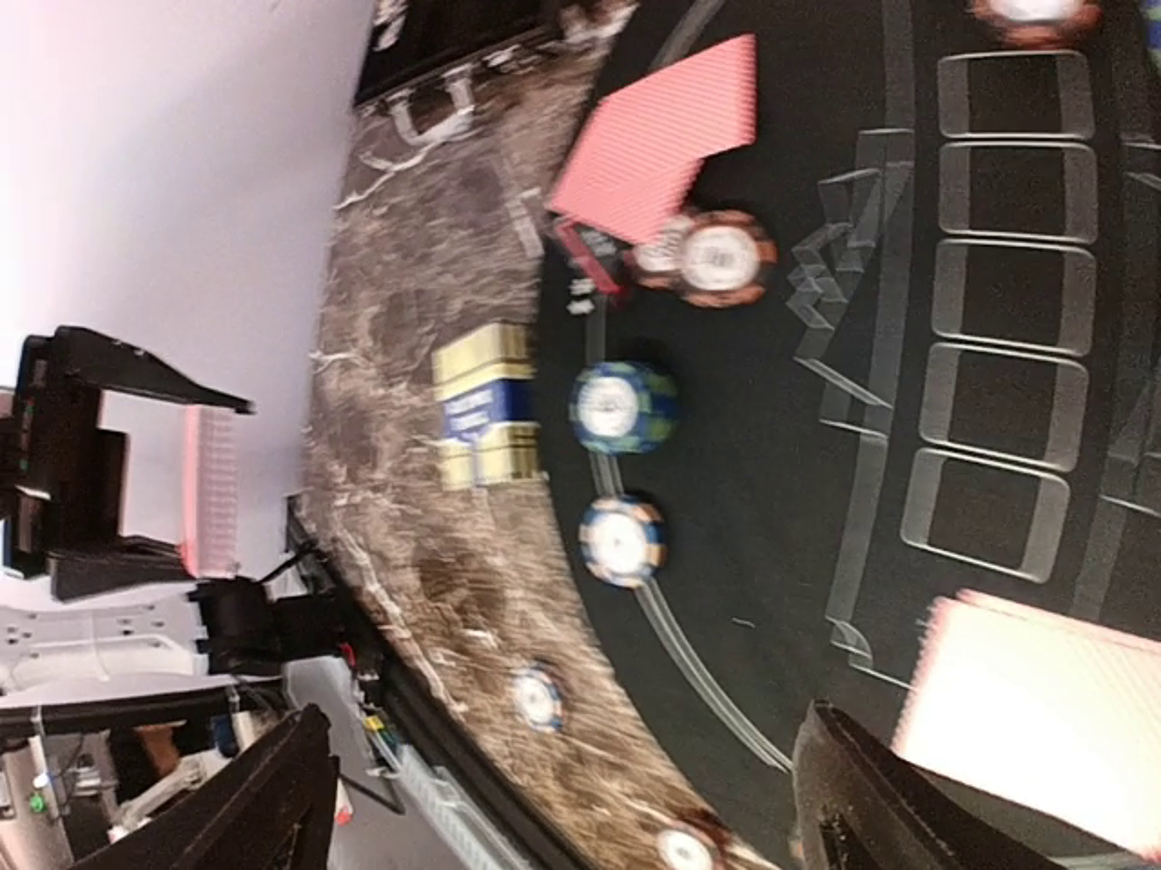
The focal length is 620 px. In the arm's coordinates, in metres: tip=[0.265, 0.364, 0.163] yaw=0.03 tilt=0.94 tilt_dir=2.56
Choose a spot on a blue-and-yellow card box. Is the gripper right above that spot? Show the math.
Blue-and-yellow card box: at (481, 372)
Going straight down, the gripper lands at: (889, 593)
Offset right in the picture ~ -0.218 m
Offset up in the picture ~ 0.099 m
Picture right, in the arm's axes = (cos(yaw), sin(yaw)) = (cos(0.03), sin(0.03)) = (1.000, 0.030)
Picture up, in the arm's axes = (-sin(yaw), cos(yaw)) = (-0.030, 1.000)
Move = offset right * picture right + offset up * picture up = -0.218 * (1.000, 0.030) + 0.099 * (-0.030, 1.000) = (-0.221, 0.092) m
Goal = tip + move = (0.265, 0.364) + (-0.221, 0.092) = (0.044, 0.456) m
Length of the move = sqrt((-0.221)**2 + 0.092**2) = 0.239 m
Lined up (within 0.02 m)? 0.239 >= 0.02, so no
